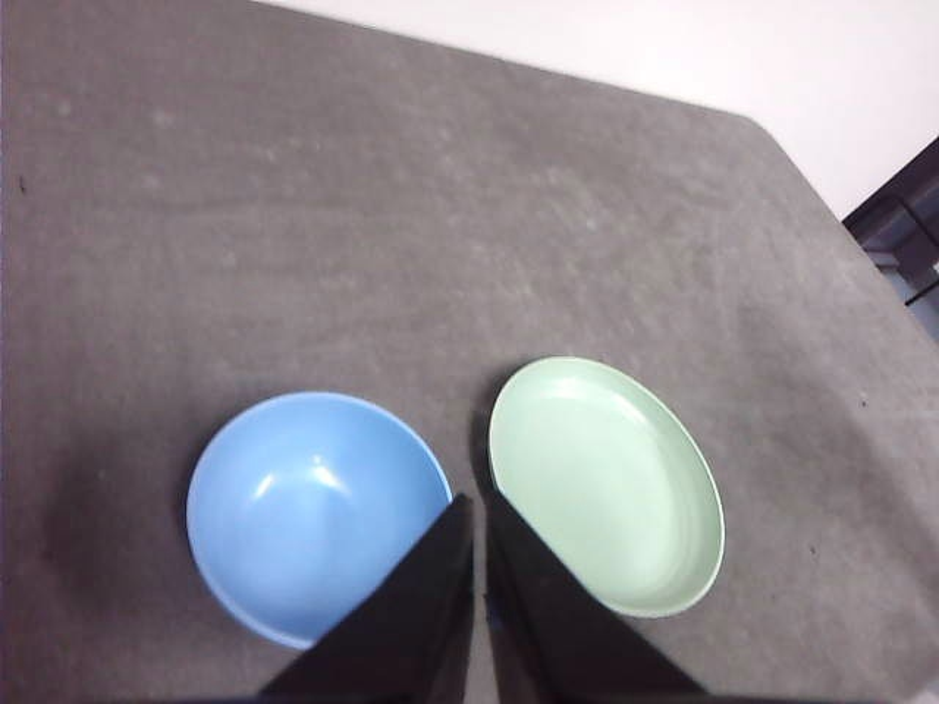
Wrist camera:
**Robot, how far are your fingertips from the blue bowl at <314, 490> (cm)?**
29.3 centimeters

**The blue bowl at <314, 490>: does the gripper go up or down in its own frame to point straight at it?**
down

